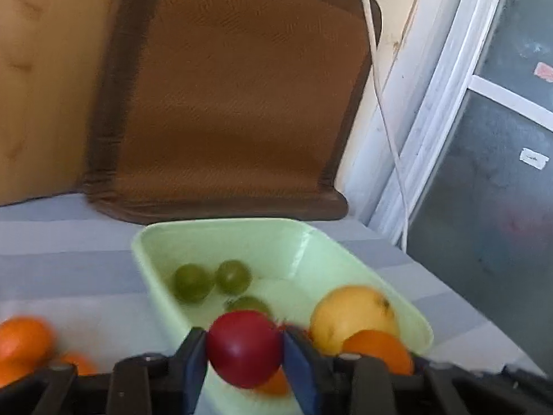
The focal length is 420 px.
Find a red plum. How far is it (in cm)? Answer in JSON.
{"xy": [243, 348], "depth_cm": 14.3}
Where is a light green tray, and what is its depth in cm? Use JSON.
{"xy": [185, 240], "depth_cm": 30.3}
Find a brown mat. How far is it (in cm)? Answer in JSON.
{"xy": [234, 78], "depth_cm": 44.1}
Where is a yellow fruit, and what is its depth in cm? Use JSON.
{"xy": [353, 315], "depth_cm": 25.5}
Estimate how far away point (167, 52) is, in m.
0.383
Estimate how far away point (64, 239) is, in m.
0.334
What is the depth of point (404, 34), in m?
0.559
